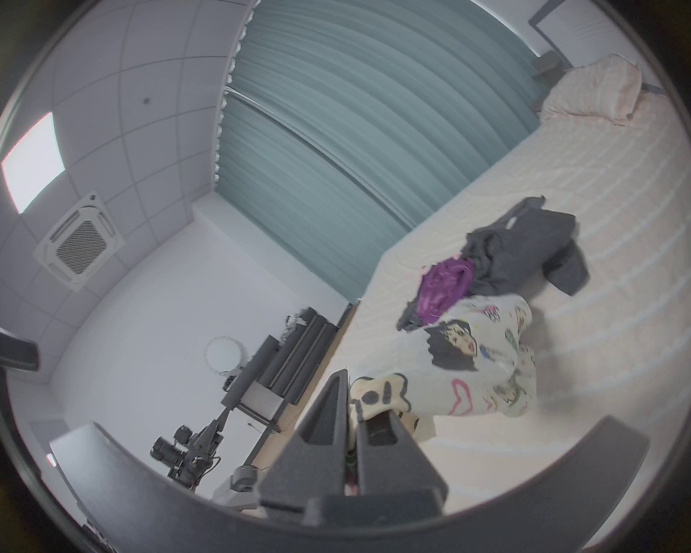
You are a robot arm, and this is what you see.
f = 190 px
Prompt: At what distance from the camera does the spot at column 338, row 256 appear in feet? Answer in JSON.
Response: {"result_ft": 7.8}

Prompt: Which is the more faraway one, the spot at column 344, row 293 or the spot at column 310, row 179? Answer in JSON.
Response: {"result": "spot at column 344, row 293"}

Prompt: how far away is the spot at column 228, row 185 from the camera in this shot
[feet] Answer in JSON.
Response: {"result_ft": 7.5}

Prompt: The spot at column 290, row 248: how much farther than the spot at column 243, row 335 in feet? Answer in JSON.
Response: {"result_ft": 1.2}

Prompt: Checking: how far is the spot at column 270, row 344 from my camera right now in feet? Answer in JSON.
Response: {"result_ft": 6.9}

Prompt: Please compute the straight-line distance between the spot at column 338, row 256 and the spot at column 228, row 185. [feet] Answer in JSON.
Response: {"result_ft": 6.4}

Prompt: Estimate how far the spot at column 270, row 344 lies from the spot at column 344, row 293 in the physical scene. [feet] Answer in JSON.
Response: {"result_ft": 4.2}

